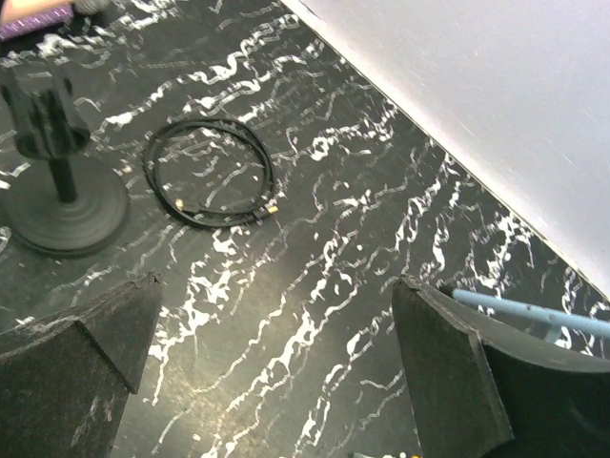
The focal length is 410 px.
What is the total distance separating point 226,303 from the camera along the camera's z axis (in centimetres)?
42.8

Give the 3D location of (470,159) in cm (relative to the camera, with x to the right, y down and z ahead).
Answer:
(26.5, -11.1, 66.9)

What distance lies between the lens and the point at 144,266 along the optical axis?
413mm

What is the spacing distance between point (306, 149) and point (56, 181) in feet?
1.003

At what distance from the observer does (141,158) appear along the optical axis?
462mm

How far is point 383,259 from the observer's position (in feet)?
1.736

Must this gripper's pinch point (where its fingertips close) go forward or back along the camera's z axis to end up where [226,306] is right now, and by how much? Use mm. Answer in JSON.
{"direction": "forward", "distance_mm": 278}

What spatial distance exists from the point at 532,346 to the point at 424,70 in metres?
0.631

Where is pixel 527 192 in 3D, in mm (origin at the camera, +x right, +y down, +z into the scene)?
(351, -58, 657)

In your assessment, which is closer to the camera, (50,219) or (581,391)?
(581,391)

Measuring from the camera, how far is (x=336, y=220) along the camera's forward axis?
0.527 m

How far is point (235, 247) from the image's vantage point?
0.460 metres

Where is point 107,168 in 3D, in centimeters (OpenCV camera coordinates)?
(-21.0, -6.4, 43.2)

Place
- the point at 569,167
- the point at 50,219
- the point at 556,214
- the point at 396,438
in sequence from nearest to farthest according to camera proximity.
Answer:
the point at 50,219
the point at 396,438
the point at 569,167
the point at 556,214

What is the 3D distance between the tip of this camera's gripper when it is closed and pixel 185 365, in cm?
28.3

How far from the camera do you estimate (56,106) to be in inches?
9.52

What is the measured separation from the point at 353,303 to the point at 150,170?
277 mm

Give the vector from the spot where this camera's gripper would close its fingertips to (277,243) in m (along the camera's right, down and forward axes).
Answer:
(-0.021, -0.002, 0.333)

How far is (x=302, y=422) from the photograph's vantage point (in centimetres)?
40.6

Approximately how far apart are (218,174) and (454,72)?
38.3 centimetres

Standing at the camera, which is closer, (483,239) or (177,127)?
(177,127)

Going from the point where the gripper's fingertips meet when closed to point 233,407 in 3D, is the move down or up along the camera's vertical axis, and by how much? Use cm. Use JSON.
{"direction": "down", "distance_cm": 15.1}

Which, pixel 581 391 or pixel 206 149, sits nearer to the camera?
pixel 581 391

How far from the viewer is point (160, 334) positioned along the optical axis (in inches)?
15.42

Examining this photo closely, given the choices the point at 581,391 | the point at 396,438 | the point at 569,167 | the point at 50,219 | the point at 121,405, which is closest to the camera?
the point at 581,391

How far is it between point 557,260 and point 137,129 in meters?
0.639

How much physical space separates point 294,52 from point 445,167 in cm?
29.3
